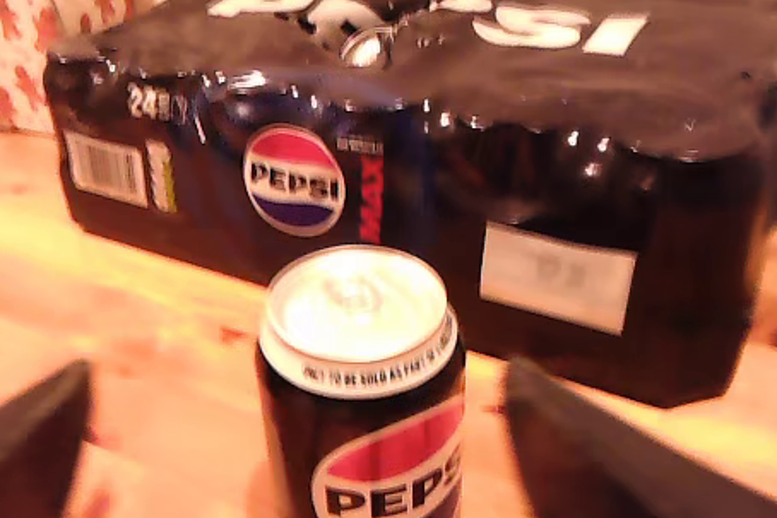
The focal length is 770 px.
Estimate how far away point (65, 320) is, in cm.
42.3
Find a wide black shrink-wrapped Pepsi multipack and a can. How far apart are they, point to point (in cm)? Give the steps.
Wide black shrink-wrapped Pepsi multipack: at (579, 146), depth ≈ 30.1 cm
Can: at (360, 356), depth ≈ 20.9 cm
Difference in the image plane ≈ 11.4 cm
Depth difference = 30.1 − 20.9 = 9.2 cm
Total distance = √(difference in the image plane² + depth difference²) = √(11.4² + 9.2²) = 14.6 cm
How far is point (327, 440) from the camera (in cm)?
21.6
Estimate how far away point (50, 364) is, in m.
0.39
